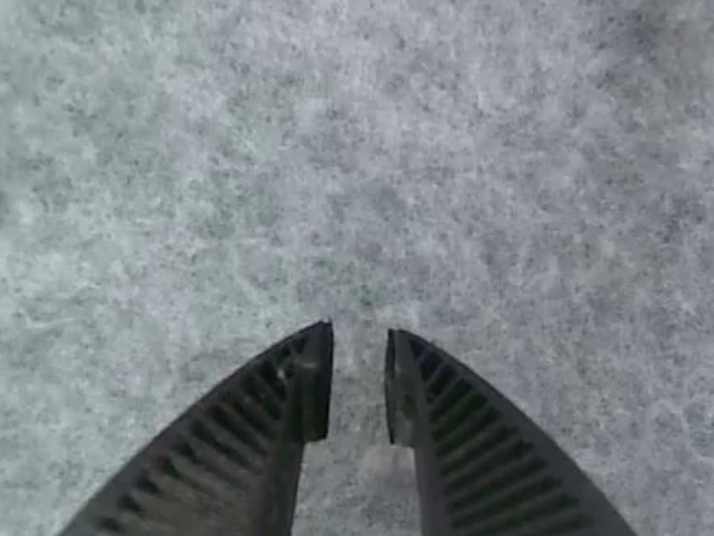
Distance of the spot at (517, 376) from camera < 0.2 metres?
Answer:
yes
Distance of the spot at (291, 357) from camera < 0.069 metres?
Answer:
no
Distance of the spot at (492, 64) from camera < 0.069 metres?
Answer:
no
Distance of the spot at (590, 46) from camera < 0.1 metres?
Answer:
no
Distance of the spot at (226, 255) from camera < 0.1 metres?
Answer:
no
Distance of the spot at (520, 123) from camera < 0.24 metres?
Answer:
yes
